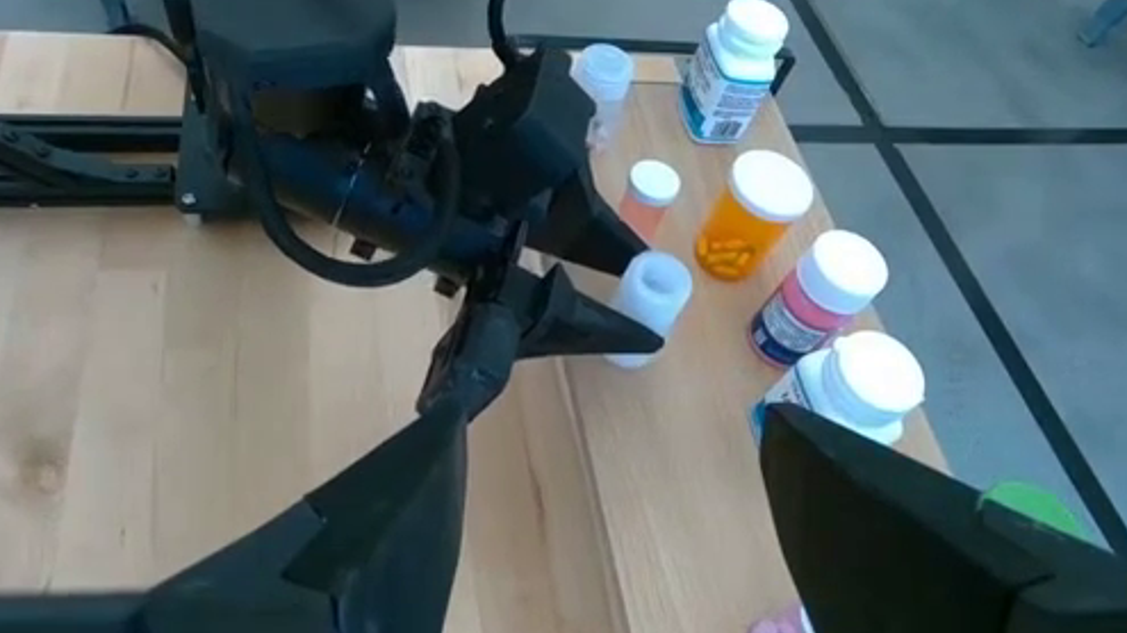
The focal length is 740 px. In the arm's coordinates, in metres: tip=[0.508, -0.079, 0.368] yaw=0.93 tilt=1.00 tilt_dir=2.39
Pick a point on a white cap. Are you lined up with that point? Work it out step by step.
White cap: pixel (770, 185)
Spot straight below the gripper: below the picture
Offset right in the picture ≈ 0.134 m
Offset up in the picture ≈ 0.232 m
Picture right, in the arm's axes = (cos(yaw), sin(yaw)) = (cos(0.93), sin(0.93)) = (0.598, 0.802)
Picture up, in the arm's axes = (-sin(yaw), cos(yaw)) = (-0.802, 0.598)
Move = offset right · picture right + offset up · picture up = 0.134 · (0.598, 0.802) + 0.232 · (-0.802, 0.598) = (-0.106, 0.246) m
Goal = tip + move = (0.508, -0.079) + (-0.106, 0.246) = (0.402, 0.167) m
Distance to move = √((-0.106)² + 0.246²) = 0.268 m
Lined up (within 0.02 m)? 0.268 ≥ 0.02, so no
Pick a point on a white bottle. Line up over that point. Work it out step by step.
White bottle: pixel (731, 67)
Spot straight below the gripper: below the picture
Offset right in the picture ≈ 0.129 m
Offset up in the picture ≈ 0.333 m
Picture right, in the arm's axes = (cos(yaw), sin(yaw)) = (cos(0.93), sin(0.93)) = (0.598, 0.802)
Picture up, in the arm's axes = (-sin(yaw), cos(yaw)) = (-0.802, 0.598)
Move = offset right · picture right + offset up · picture up = 0.129 · (0.598, 0.802) + 0.333 · (-0.802, 0.598) = (-0.190, 0.303) m
Goal = tip + move = (0.508, -0.079) + (-0.190, 0.303) = (0.318, 0.224) m
Distance to move = √((-0.190)² + 0.303²) = 0.358 m
Already lined up (within 0.02 m)? 0.358 ≥ 0.02, so no
